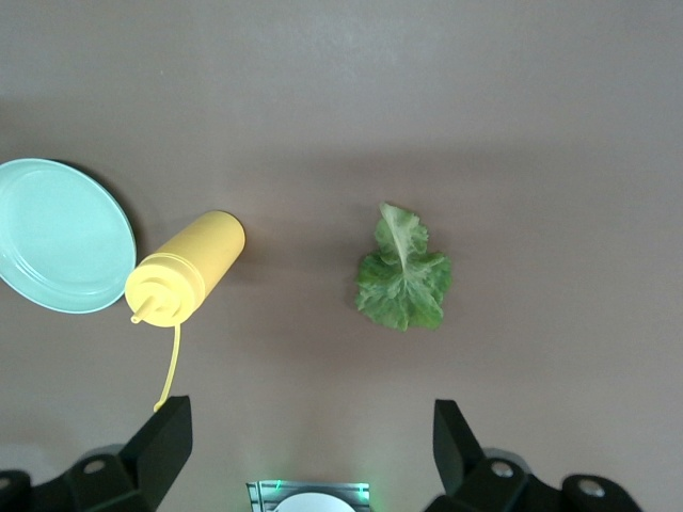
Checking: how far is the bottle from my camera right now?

approximately 34.8 centimetres

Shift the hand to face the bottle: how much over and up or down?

13.5 centimetres to the left / 1.5 centimetres up

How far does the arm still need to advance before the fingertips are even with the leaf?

approximately 32.9 centimetres

